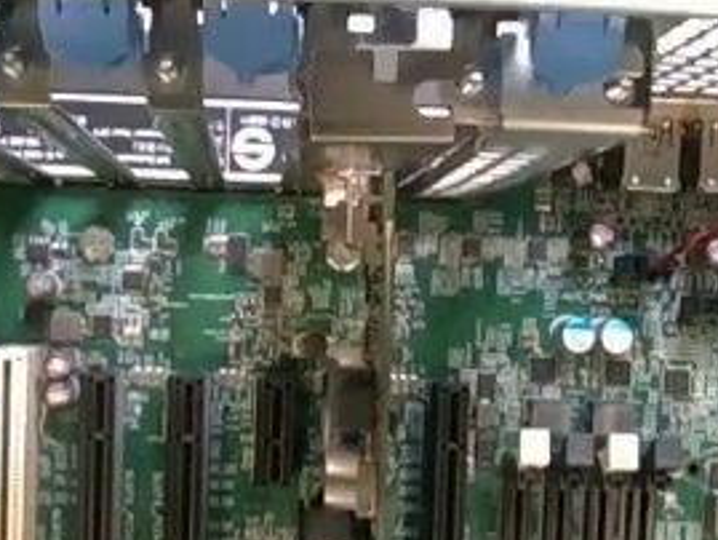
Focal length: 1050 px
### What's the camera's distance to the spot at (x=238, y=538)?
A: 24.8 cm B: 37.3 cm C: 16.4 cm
A

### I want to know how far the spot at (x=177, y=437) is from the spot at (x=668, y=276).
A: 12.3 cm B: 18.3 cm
A

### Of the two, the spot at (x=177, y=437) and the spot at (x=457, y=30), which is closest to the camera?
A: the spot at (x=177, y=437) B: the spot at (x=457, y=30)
B

